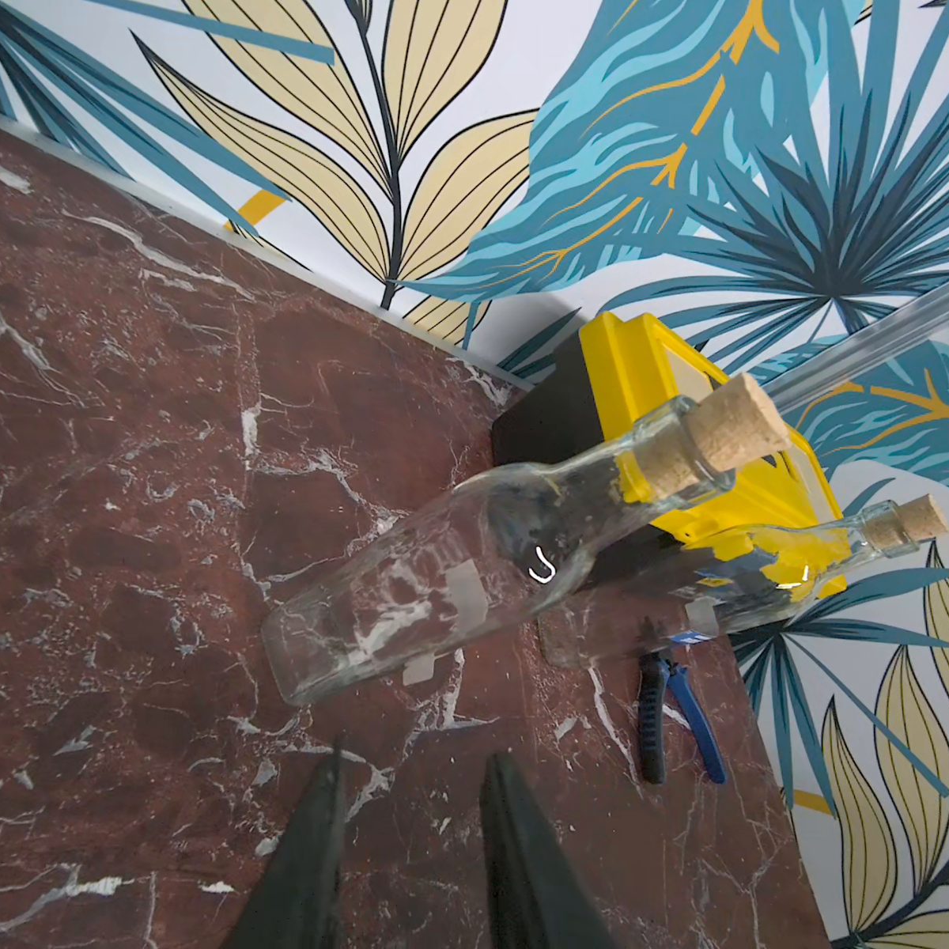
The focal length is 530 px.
the bottle at 492,551 width: 2.0 in
the bottle at 492,551 depth estimate: 7.6 in
